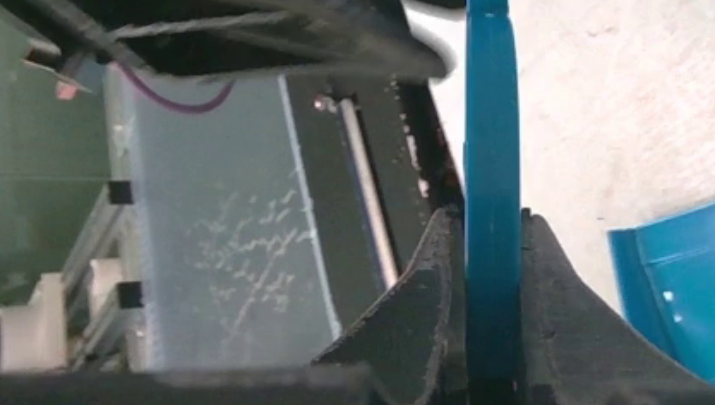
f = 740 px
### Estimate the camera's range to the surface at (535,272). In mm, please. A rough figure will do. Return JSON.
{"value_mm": 109}

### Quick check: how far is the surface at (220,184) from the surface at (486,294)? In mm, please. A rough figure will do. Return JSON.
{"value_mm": 586}

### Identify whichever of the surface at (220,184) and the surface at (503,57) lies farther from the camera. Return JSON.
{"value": "surface at (220,184)"}

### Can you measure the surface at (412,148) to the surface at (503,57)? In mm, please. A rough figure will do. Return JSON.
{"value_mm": 307}

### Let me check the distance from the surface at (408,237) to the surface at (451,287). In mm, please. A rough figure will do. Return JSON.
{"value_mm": 319}

